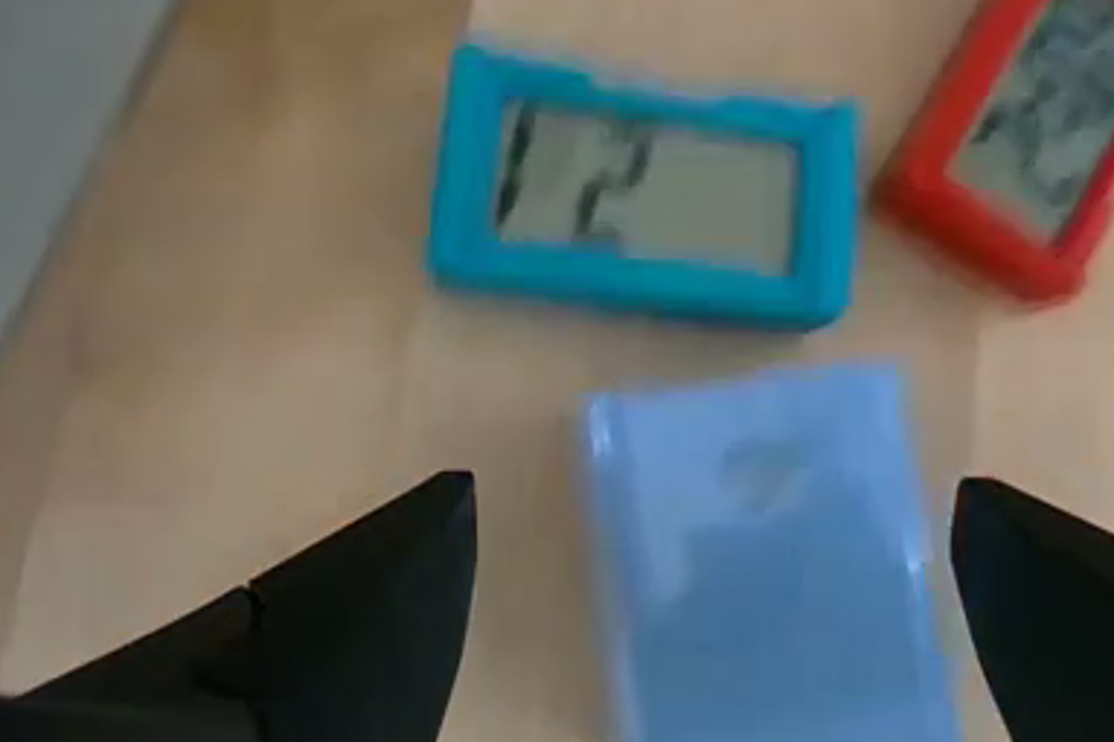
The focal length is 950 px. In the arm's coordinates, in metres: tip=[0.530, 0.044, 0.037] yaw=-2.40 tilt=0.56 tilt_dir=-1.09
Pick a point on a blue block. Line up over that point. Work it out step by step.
Blue block: at (780, 685)
Going straight down, the gripper lands at: (696, 516)
Offset right in the image ≈ 0.010 m
Offset up in the image ≈ -0.020 m
Image right, in the arm's axes = (cos(yaw), sin(yaw)) = (cos(-2.40), sin(-2.40)) = (-0.737, -0.675)
Image up, in the arm's axes = (-sin(yaw), cos(yaw)) = (0.675, -0.737)
Move = offset right × image right + offset up × image up = 0.010 × (-0.737, -0.675) + (-0.020) × (0.675, -0.737) = (-0.021, 0.008) m
Goal = tip + move = (0.530, 0.044) + (-0.021, 0.008) = (0.509, 0.052) m
Length of the move = √((-0.021)² + 0.008²) = 0.022 m
Already lined up (within 0.02 m)? 0.022 ≥ 0.02, so no
